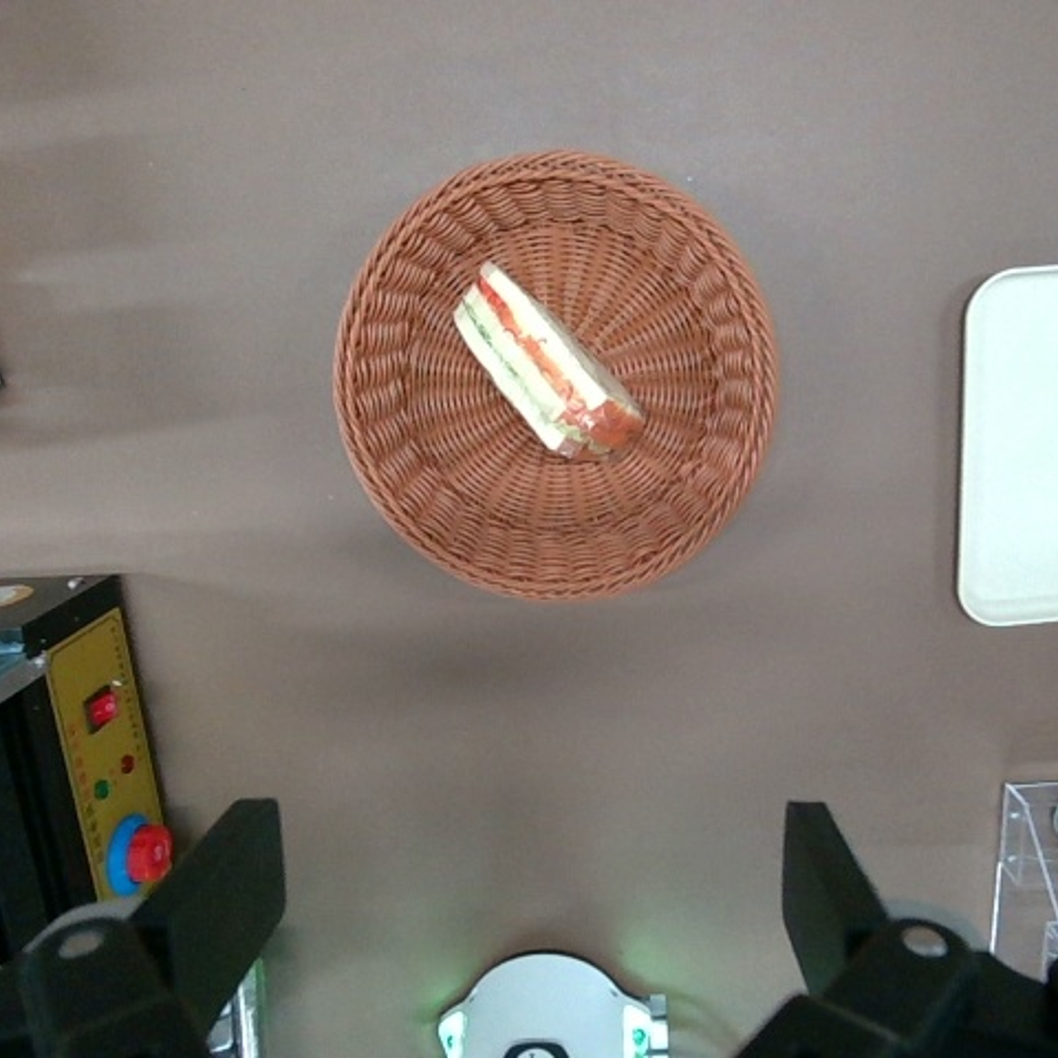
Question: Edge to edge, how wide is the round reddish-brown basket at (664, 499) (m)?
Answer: It's about 0.291m across.

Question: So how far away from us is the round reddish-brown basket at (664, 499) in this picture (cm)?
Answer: It's 61.9cm away.

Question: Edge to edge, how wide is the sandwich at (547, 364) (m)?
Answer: 0.053m wide.

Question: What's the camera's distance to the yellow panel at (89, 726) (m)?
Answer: I'd estimate 0.601m.

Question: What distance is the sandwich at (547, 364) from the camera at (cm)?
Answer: That's 50.8cm.

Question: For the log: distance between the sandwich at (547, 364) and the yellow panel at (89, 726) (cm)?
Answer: Straight line: 41.6cm.

